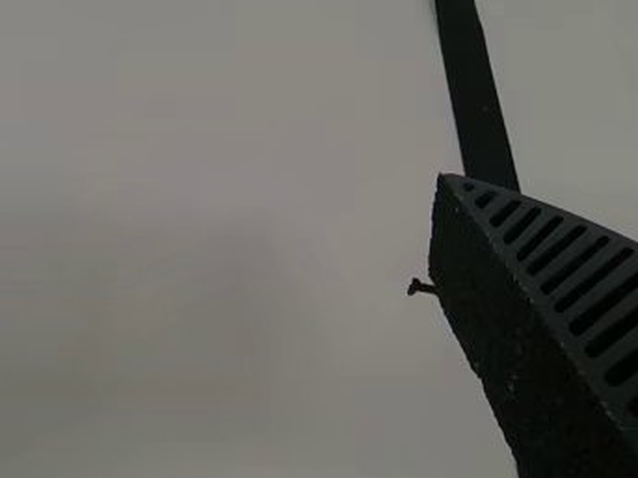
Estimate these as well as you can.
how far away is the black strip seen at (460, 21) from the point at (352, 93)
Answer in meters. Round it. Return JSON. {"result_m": 0.09}
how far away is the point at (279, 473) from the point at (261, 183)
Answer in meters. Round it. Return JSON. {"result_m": 0.13}
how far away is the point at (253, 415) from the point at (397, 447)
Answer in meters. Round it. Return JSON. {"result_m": 0.05}
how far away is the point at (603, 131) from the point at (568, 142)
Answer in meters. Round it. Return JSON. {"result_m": 0.02}
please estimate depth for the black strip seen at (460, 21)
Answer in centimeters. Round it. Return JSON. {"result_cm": 42}
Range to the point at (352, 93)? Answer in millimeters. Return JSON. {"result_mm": 378}
